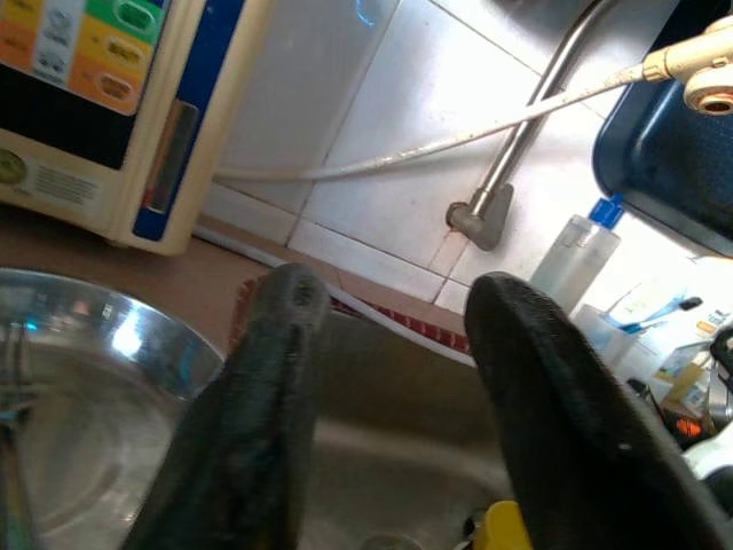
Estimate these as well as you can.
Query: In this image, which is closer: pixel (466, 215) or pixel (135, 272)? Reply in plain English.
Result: Of the two, pixel (466, 215) and pixel (135, 272), the one nearest the camera is pixel (135, 272).
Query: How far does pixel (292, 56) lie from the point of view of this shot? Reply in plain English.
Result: Relative to the camera, pixel (292, 56) sits at a depth of 42.1 centimeters.
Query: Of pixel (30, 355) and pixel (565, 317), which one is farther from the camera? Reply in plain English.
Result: In terms of distance to the camera, between pixel (565, 317) and pixel (30, 355) the larger belongs to pixel (30, 355).
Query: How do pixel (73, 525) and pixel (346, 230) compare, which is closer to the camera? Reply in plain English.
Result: Of pixel (346, 230) and pixel (73, 525), the one nearer the lens is pixel (73, 525).
